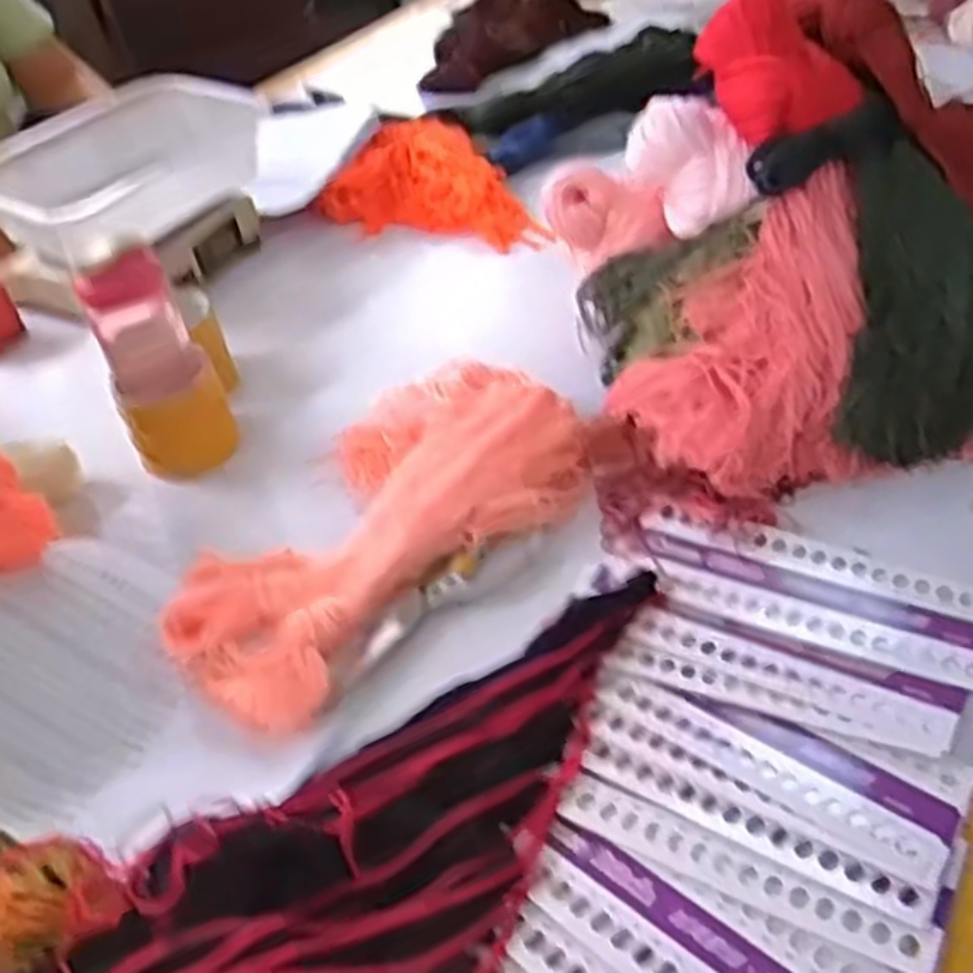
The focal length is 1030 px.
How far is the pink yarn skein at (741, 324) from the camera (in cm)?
73.6
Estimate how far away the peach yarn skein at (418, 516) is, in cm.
74.5
